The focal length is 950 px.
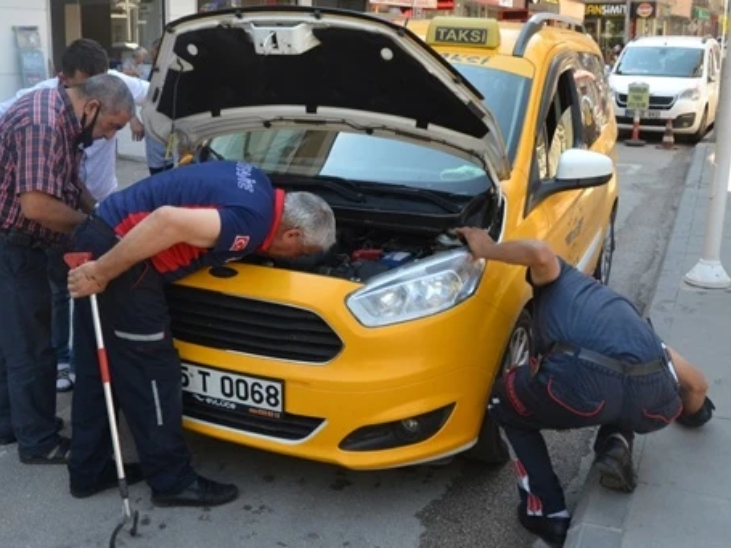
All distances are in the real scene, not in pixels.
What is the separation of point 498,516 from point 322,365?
0.99m

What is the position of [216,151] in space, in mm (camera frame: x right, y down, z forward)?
(-739, -604, 4660)

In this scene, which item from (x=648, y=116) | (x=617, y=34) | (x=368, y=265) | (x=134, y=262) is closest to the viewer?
(x=134, y=262)

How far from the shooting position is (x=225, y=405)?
11.9 feet

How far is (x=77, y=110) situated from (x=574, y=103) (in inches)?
116

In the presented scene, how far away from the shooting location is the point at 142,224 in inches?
125

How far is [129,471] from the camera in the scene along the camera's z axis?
3866mm

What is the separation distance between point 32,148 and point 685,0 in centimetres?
5793

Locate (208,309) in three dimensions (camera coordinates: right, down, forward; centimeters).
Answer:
(-60, 14, 360)

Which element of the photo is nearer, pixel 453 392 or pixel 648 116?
pixel 453 392

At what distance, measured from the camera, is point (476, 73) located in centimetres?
467

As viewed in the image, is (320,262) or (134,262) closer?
(134,262)

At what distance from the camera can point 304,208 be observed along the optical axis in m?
3.38

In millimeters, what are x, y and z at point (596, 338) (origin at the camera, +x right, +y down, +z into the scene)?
(832, 232, 3478)

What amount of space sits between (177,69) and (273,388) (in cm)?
148

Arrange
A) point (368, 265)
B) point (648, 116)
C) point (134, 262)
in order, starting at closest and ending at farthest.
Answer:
point (134, 262) → point (368, 265) → point (648, 116)

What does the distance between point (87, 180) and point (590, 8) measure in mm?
42205

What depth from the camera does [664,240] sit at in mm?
9117

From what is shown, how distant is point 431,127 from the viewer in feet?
12.7

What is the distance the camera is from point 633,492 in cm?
373

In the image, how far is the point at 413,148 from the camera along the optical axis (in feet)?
14.9

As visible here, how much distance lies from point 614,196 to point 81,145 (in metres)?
4.08

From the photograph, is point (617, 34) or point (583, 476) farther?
point (617, 34)
